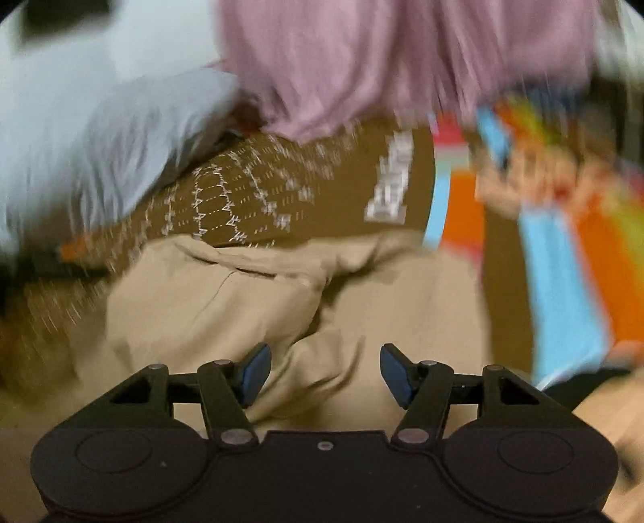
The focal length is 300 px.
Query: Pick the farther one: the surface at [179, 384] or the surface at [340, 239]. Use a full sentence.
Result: Of the two, the surface at [179, 384] and the surface at [340, 239], the farther is the surface at [340, 239].
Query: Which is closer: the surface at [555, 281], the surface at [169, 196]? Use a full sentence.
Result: Looking at the surface at [555, 281] and the surface at [169, 196], what sits nearer the lens is the surface at [555, 281].
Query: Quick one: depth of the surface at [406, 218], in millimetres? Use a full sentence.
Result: By my estimate, the surface at [406, 218] is 445 millimetres from the camera.
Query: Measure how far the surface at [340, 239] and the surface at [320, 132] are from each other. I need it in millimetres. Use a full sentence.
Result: The distance from the surface at [340, 239] to the surface at [320, 132] is 559 millimetres.
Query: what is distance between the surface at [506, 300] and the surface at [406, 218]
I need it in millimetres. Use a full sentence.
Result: The surface at [406, 218] lies at a distance from the surface at [506, 300] of about 213 millimetres.
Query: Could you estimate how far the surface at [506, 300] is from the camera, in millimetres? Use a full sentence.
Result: The range from the camera to the surface at [506, 300] is 280 millimetres.
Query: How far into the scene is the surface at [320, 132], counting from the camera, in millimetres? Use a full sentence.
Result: The range from the camera to the surface at [320, 132] is 835 millimetres.
